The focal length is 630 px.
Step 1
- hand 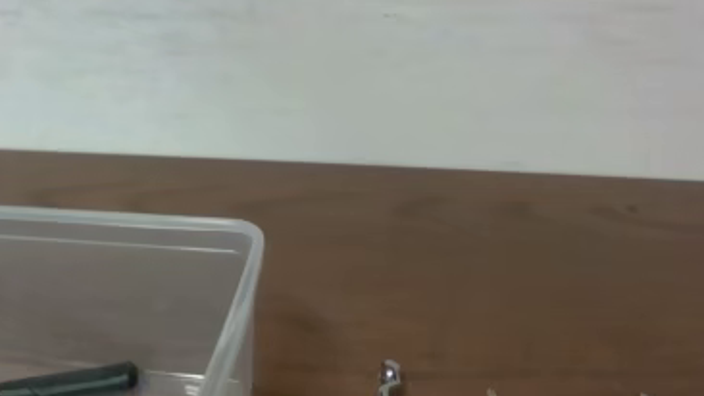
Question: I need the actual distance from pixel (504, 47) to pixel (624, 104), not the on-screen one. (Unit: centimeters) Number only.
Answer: 12.1

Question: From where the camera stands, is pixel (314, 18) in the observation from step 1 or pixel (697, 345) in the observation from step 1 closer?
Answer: pixel (697, 345) in the observation from step 1

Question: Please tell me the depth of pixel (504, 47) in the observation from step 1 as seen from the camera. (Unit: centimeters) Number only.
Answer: 57.0

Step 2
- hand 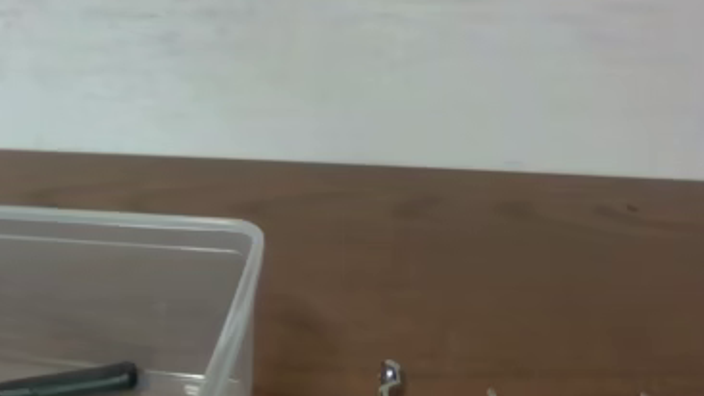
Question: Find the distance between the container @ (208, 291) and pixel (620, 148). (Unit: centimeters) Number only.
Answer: 44.1

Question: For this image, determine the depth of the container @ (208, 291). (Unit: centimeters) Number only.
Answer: 31.7

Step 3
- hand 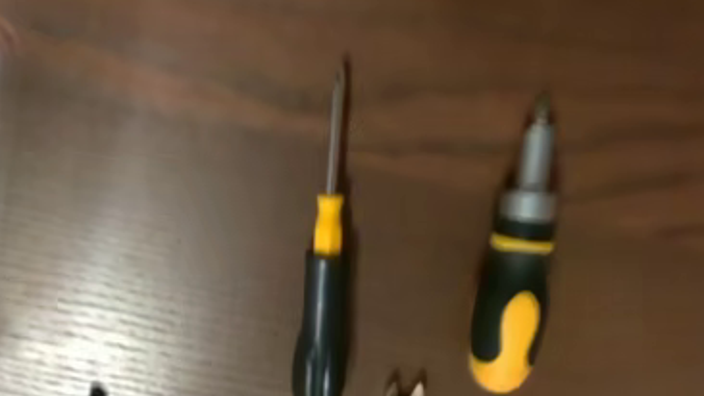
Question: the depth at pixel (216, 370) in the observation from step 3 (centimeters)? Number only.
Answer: 27.4

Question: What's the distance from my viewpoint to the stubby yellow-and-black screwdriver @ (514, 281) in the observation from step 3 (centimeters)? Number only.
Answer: 25.3

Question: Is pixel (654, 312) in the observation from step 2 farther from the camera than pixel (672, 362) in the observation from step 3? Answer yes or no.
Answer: yes

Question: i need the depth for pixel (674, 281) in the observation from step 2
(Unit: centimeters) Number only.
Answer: 45.9

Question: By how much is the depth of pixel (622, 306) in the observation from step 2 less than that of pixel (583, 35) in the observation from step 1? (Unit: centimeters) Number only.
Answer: 13.2

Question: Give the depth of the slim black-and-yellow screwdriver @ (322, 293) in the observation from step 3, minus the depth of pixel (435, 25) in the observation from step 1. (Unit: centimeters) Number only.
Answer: -31.0

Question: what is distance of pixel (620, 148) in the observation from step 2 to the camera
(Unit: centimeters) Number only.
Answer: 60.5

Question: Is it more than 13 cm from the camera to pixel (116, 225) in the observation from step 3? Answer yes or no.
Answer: yes

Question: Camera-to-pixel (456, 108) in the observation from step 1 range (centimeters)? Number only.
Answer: 59.6

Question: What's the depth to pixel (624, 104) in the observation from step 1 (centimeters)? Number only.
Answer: 58.6

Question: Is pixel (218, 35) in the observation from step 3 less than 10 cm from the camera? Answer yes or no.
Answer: no

